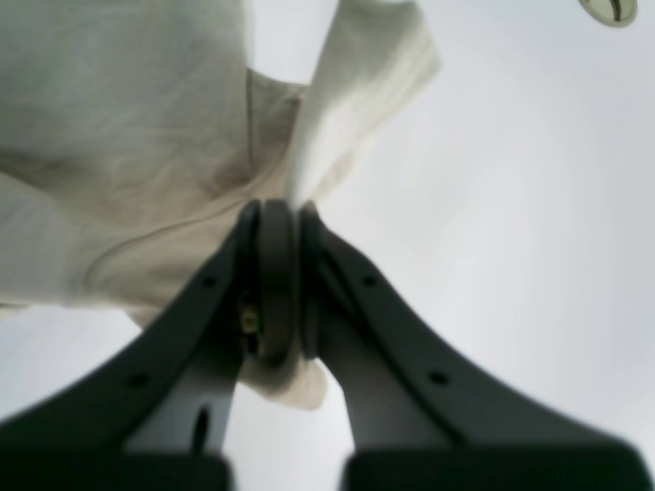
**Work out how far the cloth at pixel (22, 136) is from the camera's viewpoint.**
About 17.3 centimetres.

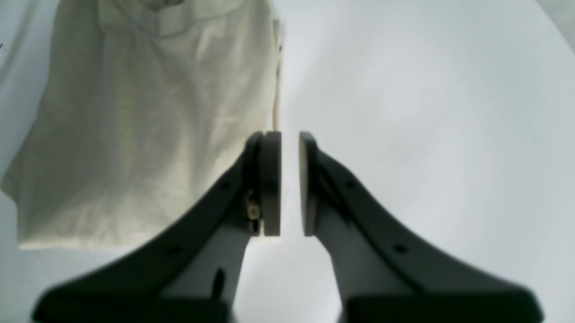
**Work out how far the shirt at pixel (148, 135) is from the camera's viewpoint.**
About 19.8 centimetres.

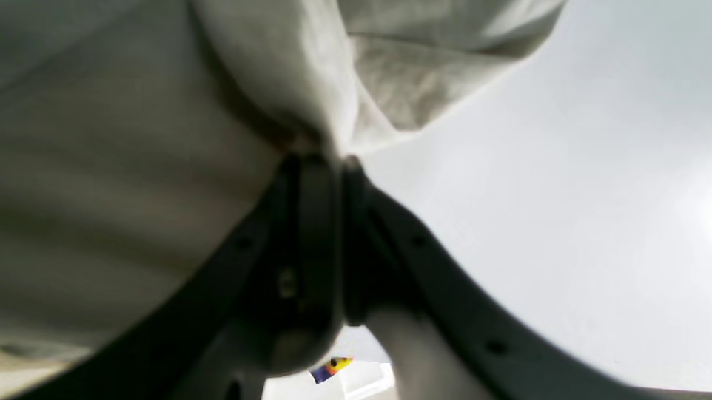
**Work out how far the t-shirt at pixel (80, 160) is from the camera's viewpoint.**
About 11.0 centimetres.

